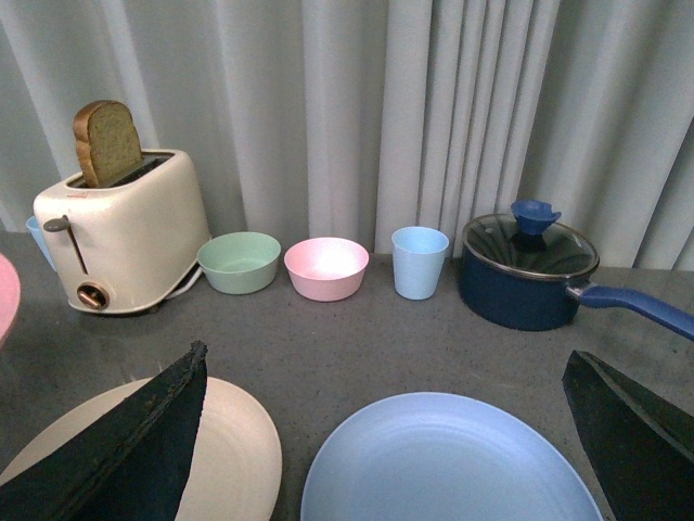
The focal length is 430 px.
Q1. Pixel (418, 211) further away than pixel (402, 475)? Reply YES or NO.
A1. YES

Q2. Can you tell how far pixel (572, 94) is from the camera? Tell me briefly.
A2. It's roughly 567 mm from the lens.

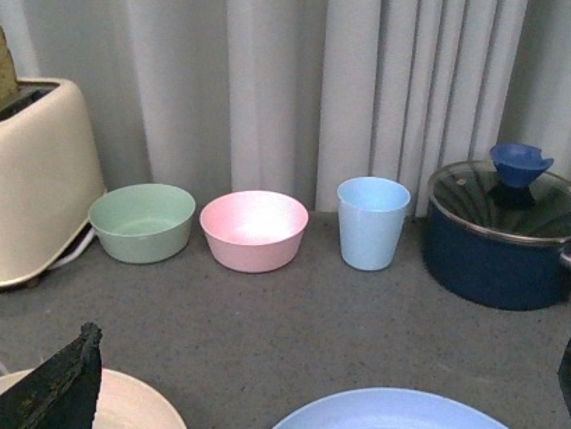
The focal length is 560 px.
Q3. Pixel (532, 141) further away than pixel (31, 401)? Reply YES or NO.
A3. YES

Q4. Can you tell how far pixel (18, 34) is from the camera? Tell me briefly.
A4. It's roughly 635 mm from the lens.

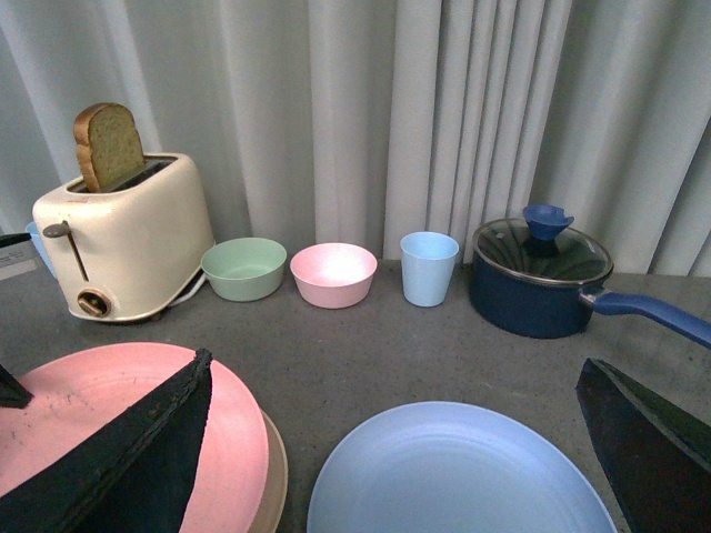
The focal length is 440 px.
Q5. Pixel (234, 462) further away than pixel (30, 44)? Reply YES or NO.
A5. NO

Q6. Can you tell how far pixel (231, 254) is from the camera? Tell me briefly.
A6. It's roughly 670 mm from the lens.

